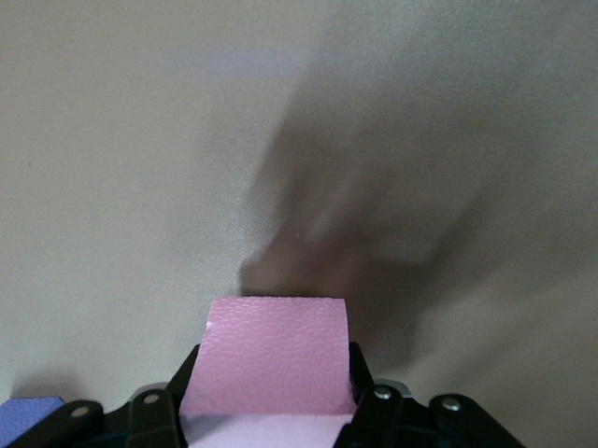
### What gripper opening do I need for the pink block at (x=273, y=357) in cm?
Looks like 5.4 centimeters.

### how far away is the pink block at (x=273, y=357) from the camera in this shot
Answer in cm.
I'd say 13.0 centimeters.

